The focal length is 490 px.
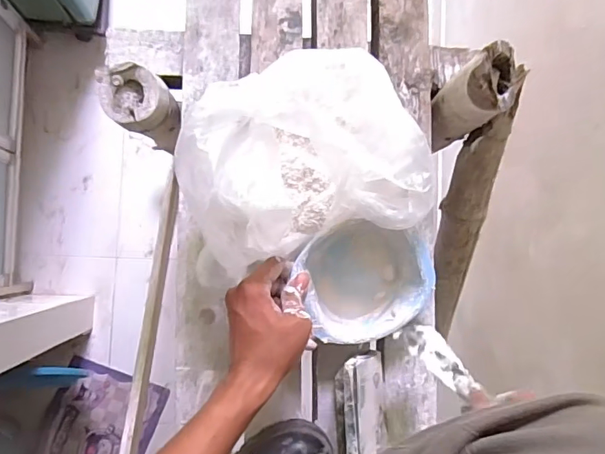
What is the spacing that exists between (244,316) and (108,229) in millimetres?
1214

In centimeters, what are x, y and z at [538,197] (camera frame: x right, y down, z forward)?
(50.4, -6.3, 105.1)

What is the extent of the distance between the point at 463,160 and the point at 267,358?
1.266 feet

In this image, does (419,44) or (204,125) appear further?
(419,44)

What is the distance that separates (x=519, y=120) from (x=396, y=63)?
0.643 metres

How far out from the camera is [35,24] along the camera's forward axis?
4.525 ft

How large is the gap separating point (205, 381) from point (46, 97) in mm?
1273

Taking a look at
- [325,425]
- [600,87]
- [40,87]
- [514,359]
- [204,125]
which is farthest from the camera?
[40,87]

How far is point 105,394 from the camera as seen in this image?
1488 millimetres

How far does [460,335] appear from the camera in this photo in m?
1.370

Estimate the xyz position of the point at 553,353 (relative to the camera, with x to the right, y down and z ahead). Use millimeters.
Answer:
(507, 255, 994)

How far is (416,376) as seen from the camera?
0.563 metres

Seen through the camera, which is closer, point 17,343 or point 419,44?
point 419,44

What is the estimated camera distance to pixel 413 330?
49.2cm

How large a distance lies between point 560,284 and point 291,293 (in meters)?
0.717

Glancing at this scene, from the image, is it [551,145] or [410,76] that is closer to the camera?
[410,76]

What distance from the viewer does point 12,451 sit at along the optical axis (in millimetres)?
1344

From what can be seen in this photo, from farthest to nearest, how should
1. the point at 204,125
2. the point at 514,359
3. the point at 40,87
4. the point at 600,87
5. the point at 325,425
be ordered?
the point at 40,87 → the point at 514,359 → the point at 600,87 → the point at 325,425 → the point at 204,125

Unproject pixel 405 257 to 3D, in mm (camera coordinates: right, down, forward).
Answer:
(113, 34, 540)

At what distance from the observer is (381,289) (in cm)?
56.2

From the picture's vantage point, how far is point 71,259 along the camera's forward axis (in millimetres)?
1510

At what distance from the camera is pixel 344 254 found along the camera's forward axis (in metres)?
0.557

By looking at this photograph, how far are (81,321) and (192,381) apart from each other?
99.8 centimetres
